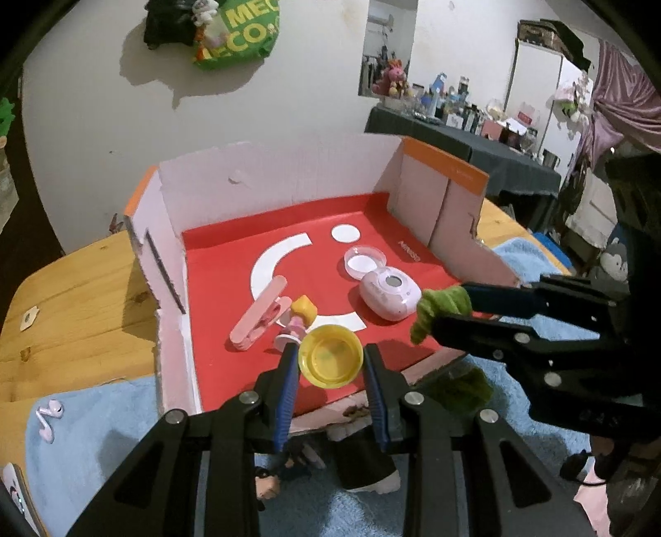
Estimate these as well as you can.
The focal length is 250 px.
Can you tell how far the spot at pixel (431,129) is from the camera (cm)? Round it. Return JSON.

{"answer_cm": 81}

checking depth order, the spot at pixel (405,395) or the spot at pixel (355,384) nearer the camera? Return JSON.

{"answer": "spot at pixel (405,395)"}

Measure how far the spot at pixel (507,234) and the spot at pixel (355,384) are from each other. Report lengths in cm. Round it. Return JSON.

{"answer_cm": 38}

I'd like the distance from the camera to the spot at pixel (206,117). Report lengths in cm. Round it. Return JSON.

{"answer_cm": 83}

